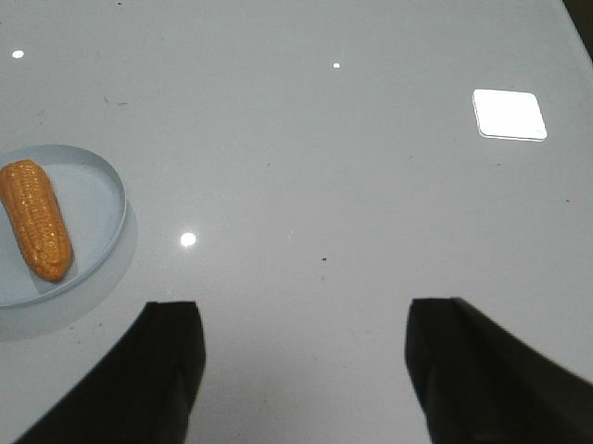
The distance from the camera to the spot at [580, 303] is 424 mm.
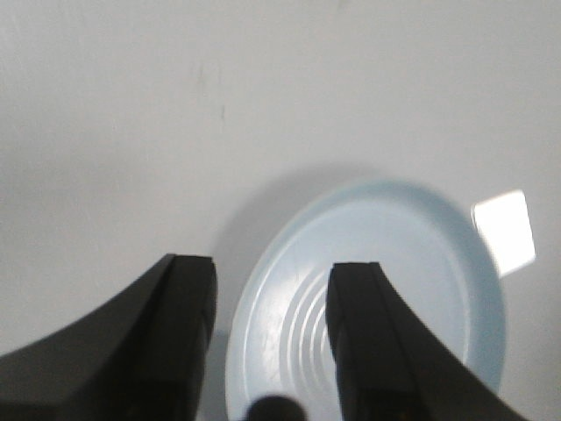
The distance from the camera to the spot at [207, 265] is 110 mm.
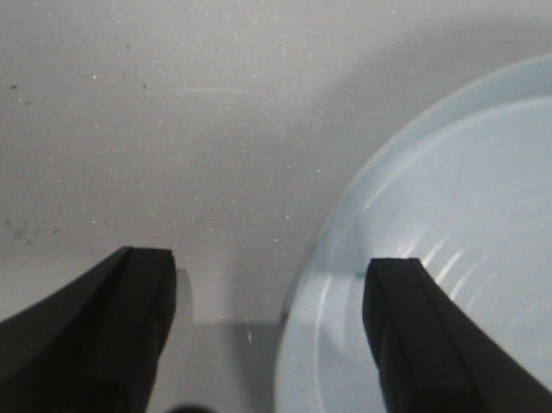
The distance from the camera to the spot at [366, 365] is 148 mm.
